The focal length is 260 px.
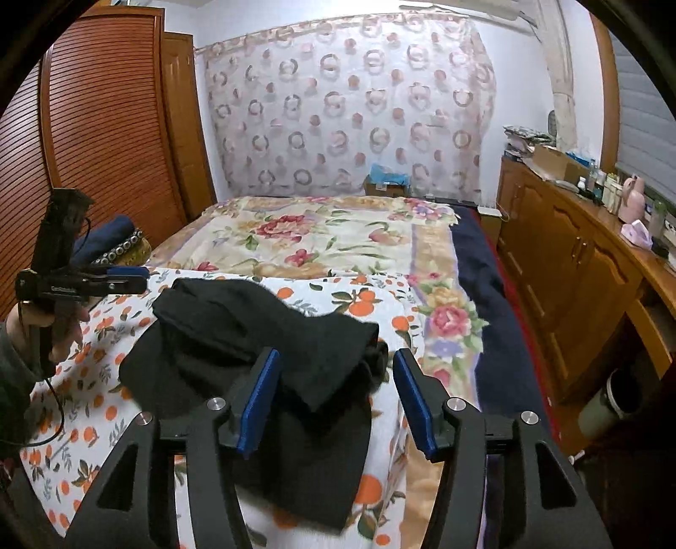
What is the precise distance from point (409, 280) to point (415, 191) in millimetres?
1261

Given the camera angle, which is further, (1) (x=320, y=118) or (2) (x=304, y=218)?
(1) (x=320, y=118)

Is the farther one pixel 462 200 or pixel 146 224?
pixel 462 200

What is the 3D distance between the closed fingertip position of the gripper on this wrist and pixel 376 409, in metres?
0.084

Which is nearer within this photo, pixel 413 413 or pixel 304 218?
pixel 413 413

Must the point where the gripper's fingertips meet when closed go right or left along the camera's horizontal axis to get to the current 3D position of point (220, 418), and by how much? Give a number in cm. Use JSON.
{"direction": "left", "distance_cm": 3.7}

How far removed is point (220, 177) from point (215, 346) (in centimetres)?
227.1

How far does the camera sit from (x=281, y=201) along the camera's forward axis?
4.264ft

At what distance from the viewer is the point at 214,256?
2.905 feet

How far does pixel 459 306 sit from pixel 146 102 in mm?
1499

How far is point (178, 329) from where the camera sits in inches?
6.65

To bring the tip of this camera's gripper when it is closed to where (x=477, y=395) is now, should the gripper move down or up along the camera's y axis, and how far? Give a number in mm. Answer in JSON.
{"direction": "down", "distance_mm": 167}

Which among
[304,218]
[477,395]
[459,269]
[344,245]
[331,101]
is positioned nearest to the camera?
[477,395]

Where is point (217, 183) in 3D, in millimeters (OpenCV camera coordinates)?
(-1040, -917, 2014)

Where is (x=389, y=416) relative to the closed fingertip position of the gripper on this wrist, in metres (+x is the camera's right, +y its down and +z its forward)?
(0.039, 0.060, 0.053)

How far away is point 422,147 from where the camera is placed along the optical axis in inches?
61.12

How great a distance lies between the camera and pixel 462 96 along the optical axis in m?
1.247

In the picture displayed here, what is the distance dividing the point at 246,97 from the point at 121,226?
1.826m

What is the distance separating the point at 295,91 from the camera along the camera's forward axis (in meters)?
1.475

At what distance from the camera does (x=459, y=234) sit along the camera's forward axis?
3.005 ft

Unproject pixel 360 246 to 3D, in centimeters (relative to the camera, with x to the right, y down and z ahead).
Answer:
(7.9, -14.0, 87.4)

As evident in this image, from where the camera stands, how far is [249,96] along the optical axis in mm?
1526

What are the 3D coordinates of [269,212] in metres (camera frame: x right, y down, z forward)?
(-0.314, -0.356, 1.183)

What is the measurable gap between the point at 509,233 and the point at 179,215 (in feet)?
6.540

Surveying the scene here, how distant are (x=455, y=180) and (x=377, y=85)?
858 mm

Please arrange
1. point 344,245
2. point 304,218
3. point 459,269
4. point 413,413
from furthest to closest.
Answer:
point 304,218
point 344,245
point 459,269
point 413,413

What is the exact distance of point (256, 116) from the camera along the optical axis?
1624mm
